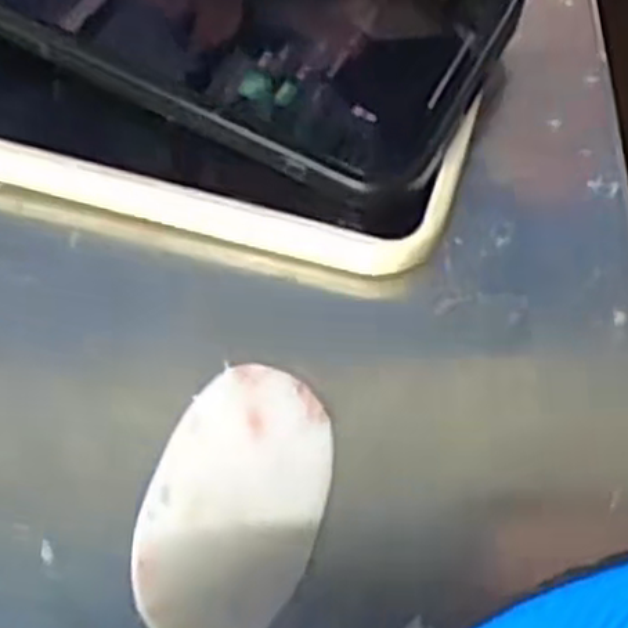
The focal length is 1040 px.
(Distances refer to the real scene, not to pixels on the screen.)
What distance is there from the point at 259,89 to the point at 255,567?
100 millimetres

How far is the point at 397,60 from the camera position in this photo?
0.746 ft

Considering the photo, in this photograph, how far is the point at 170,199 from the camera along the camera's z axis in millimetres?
228

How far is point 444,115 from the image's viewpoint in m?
0.225

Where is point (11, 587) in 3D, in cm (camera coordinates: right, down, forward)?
(-5.7, 5.2, 20.7)

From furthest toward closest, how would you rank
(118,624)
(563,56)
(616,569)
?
(563,56)
(118,624)
(616,569)

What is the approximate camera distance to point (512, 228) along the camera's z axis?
23.4cm

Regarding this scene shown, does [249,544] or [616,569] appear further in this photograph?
[249,544]

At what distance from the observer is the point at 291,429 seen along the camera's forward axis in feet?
0.701

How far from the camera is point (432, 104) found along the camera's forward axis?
0.226 metres

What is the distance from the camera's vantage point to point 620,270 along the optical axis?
0.231 m

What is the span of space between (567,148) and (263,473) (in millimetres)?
105

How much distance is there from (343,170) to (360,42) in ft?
0.108

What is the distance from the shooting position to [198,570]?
0.202 meters

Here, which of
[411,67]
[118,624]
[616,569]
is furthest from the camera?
[411,67]

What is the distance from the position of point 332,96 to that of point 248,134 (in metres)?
0.021

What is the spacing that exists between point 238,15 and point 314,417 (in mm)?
93

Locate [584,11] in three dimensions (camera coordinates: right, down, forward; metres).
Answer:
(0.069, -0.077, 0.259)

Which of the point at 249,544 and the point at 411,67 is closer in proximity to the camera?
the point at 249,544

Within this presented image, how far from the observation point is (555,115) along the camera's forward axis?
0.810 ft

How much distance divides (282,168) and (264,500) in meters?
0.069

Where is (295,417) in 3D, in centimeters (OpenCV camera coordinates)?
(-0.4, 2.1, 21.5)
